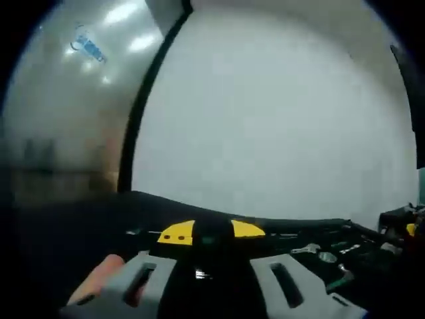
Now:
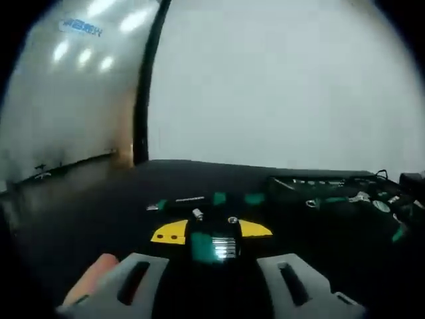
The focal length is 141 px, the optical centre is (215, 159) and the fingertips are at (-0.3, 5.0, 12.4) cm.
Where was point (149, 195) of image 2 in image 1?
[128, 222]
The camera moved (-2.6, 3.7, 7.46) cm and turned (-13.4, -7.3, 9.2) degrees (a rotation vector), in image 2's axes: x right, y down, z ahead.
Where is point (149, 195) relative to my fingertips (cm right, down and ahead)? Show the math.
In image 1: (128, 222)
Lens distortion: too large to triangulate
Depth ≈ 26.6 cm
Right of the camera ≈ -13.9 cm
Down from the camera ≈ 7.5 cm
From the fingertips = (right, down, depth) - fingertips = (-13.9, 7.5, 26.6) - (-0.3, 5.0, 12.4) = (-13.6, 2.5, 14.2) cm
Between the fingers? no
